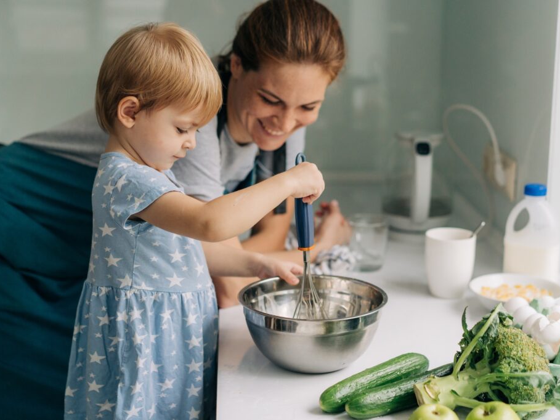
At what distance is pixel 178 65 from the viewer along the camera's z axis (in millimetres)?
996

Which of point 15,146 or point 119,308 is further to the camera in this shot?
point 15,146

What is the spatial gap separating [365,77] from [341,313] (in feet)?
3.83

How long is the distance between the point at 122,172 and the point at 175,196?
0.10 metres

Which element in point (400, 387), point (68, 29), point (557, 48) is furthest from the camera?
point (68, 29)

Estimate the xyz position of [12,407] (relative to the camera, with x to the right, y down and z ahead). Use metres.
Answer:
(-0.51, 0.38, 1.33)

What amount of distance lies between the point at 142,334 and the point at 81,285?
1.40ft

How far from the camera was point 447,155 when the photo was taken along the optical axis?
2.13m

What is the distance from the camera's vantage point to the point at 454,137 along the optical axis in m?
2.08

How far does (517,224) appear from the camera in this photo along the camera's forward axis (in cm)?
158

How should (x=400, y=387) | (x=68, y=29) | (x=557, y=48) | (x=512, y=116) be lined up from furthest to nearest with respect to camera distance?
(x=68, y=29)
(x=512, y=116)
(x=557, y=48)
(x=400, y=387)

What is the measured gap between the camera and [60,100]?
207cm

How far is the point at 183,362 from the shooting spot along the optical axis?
42.0 inches

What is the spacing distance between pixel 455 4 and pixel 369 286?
1183 mm

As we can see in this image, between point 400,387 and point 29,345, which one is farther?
point 29,345

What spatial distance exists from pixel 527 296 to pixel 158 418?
660 mm

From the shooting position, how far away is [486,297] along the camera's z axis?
3.95 feet

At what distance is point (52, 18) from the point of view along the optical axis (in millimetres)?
2030

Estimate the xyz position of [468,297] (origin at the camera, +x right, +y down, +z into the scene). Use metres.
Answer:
(0.36, 0.17, 1.32)

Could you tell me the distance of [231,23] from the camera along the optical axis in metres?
2.04

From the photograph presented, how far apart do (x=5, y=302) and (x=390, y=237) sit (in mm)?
928

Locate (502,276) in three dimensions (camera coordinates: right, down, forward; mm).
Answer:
(418, 124, 1292)

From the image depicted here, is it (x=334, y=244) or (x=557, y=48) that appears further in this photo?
(x=334, y=244)
